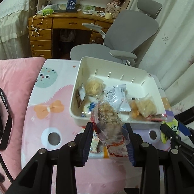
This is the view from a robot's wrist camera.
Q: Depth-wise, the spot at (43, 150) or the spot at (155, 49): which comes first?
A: The spot at (43, 150)
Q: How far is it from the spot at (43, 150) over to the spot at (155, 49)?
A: 73 centimetres
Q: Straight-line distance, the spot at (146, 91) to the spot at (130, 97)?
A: 12 centimetres
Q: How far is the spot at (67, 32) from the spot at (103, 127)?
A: 160 centimetres
